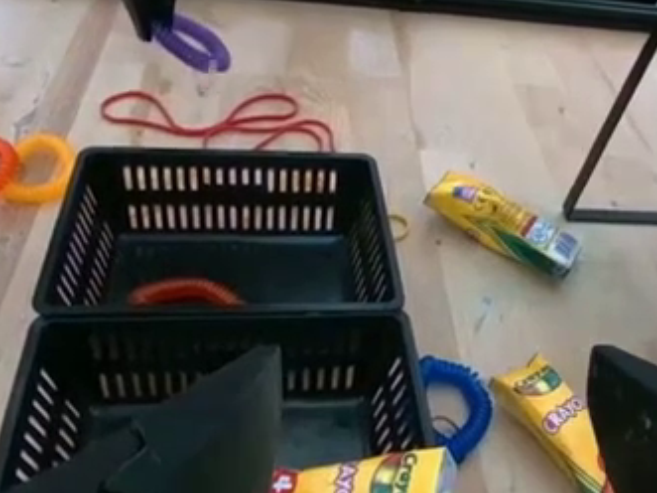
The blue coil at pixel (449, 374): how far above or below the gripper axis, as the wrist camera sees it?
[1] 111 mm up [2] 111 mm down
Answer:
2
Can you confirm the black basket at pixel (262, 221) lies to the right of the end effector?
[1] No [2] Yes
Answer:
1
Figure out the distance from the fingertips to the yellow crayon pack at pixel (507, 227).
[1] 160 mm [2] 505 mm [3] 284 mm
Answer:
3
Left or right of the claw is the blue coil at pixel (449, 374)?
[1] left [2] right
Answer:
2
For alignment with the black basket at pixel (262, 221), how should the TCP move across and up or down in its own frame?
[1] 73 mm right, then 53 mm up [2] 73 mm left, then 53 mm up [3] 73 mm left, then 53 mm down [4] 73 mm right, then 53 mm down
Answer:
3
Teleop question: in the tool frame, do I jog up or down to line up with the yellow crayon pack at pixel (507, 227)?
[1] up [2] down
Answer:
2
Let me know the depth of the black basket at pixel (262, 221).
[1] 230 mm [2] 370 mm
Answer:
2
